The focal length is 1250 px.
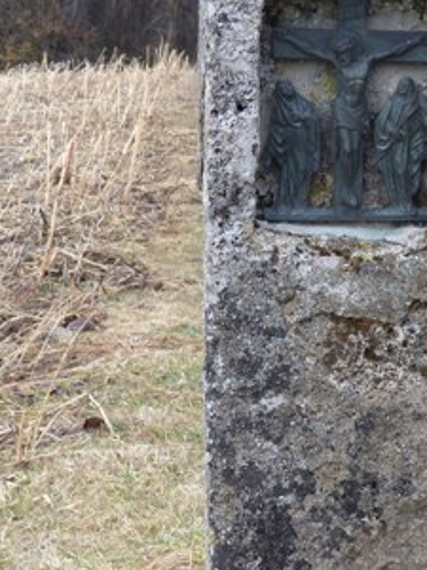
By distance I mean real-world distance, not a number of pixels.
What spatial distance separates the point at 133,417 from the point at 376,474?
373cm

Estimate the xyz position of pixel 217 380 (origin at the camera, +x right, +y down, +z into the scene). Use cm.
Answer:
(1, 20, 254)

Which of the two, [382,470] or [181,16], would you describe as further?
[181,16]

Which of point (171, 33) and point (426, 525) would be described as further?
point (171, 33)

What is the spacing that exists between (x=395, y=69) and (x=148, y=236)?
327 inches

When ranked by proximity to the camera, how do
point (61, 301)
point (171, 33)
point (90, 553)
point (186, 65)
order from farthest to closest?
point (171, 33) > point (186, 65) > point (61, 301) > point (90, 553)

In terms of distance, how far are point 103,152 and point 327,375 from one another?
1037 cm

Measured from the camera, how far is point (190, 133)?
16.6 meters

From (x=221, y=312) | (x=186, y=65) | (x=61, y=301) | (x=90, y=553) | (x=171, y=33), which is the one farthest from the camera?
(x=171, y=33)

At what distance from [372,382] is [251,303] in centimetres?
30

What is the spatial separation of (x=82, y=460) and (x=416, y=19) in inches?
134

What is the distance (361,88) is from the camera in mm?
2562

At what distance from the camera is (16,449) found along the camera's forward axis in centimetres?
569

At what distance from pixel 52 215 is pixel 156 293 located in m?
0.92

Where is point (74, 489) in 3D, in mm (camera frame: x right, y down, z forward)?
(-580, 854, 5223)

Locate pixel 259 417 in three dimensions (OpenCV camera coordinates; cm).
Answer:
(9, 27, 255)

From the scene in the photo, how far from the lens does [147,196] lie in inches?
491

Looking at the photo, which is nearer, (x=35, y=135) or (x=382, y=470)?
(x=382, y=470)

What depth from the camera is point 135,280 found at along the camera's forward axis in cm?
929

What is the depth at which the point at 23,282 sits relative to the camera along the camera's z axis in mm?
8445

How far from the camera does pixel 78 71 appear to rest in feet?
61.6

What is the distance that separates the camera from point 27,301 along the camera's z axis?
8.24m

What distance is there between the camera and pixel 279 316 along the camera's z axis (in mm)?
2537
